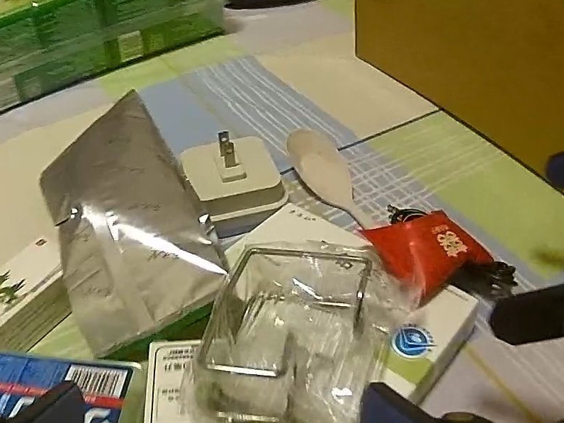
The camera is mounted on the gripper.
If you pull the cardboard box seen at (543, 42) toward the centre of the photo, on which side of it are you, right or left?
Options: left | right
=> left
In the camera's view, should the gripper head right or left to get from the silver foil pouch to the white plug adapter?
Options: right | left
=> right
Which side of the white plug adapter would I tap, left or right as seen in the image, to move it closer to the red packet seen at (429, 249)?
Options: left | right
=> left
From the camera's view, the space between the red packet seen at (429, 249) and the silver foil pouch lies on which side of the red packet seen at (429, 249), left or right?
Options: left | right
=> left
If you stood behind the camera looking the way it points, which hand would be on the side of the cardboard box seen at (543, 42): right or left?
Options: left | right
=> right
